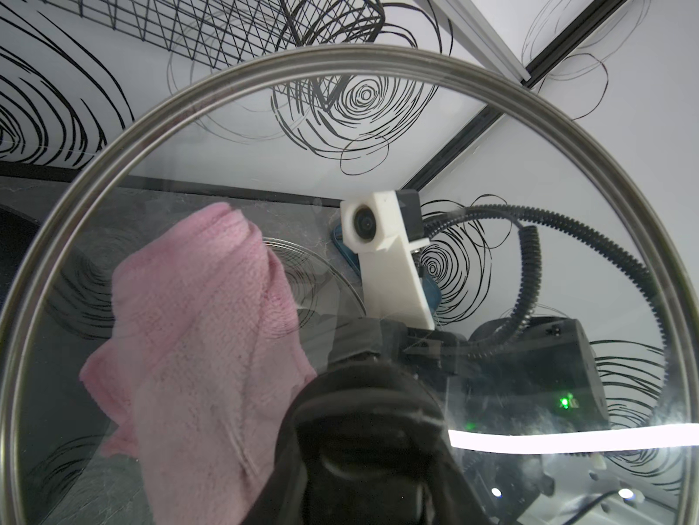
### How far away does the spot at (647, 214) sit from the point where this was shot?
11.6 centimeters

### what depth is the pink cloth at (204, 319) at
12.2 centimeters

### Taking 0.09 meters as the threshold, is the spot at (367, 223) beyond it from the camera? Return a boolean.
true

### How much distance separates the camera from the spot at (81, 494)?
29.0 centimeters

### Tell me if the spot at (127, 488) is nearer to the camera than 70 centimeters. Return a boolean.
true

